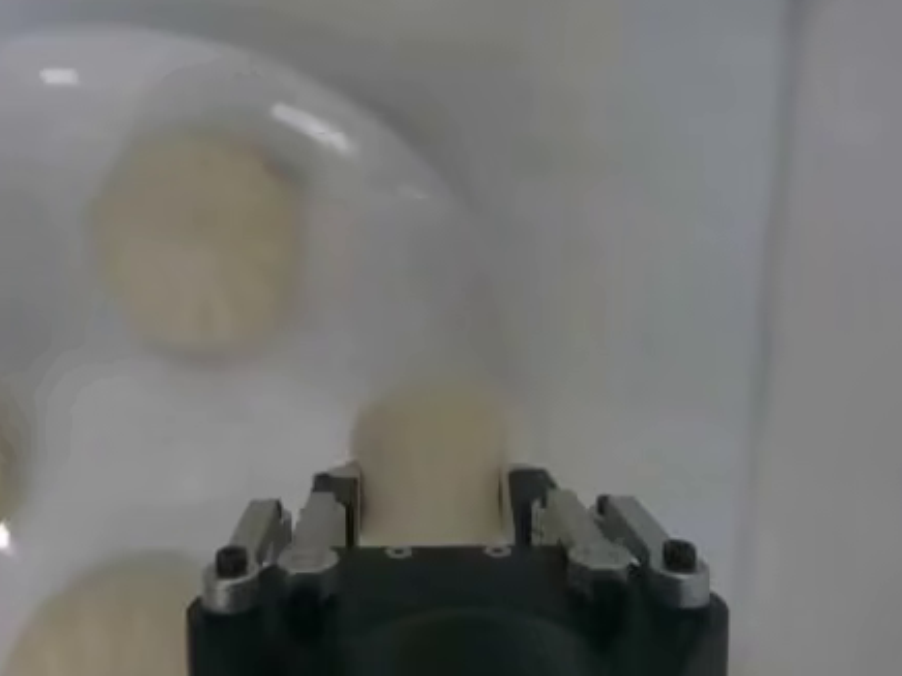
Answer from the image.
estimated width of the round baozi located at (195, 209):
3.1 in
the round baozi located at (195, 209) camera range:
10.6 in
